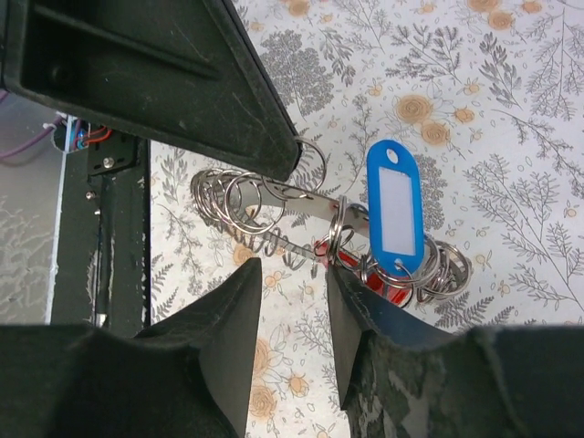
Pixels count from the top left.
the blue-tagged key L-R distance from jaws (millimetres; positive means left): -34
